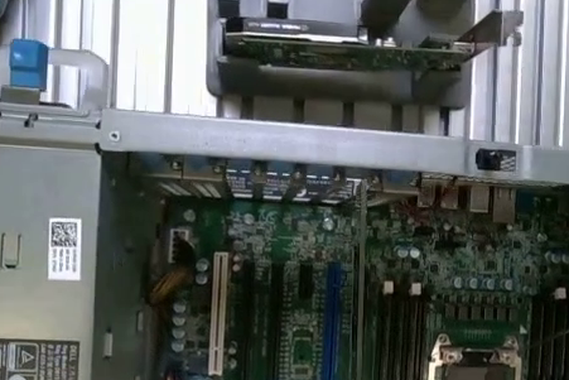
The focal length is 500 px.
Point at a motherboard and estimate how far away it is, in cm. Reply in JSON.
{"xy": [264, 333], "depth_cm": 36.3}
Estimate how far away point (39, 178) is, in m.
0.202
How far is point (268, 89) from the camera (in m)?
0.379
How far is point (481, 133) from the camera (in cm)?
40.5
